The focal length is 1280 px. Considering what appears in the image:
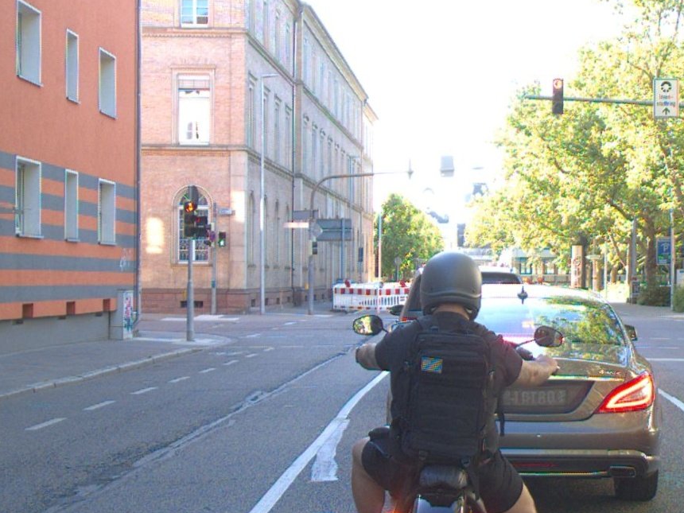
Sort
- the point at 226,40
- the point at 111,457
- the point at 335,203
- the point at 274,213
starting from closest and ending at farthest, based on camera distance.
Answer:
the point at 111,457
the point at 226,40
the point at 274,213
the point at 335,203

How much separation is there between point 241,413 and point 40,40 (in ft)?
41.8

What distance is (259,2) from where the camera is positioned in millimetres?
52014

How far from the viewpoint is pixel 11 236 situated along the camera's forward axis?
2379cm

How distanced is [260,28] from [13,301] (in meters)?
30.1

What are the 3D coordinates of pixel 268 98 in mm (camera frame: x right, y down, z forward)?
(-3027, -6291, 54595)

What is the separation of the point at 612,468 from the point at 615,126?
2049 inches

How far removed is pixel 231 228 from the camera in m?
49.1

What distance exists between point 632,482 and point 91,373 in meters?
13.8

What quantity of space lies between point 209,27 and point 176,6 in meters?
1.42

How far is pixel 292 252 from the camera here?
2394 inches

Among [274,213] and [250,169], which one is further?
[274,213]

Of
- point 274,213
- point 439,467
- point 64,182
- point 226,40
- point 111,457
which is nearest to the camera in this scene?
point 439,467

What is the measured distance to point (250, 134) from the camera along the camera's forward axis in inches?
2022

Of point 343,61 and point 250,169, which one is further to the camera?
point 343,61

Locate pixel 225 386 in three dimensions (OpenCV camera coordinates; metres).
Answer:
(-1.64, 1.77, 18.60)

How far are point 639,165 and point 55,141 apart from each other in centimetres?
3657

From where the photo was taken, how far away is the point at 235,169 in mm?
49058

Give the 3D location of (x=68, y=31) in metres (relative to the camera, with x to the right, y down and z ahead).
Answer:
(-5.46, -4.33, 26.94)

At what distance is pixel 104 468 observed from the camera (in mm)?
10860

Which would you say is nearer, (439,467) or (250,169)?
(439,467)

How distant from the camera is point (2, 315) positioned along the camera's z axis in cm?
2336

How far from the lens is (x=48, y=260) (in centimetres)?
2570
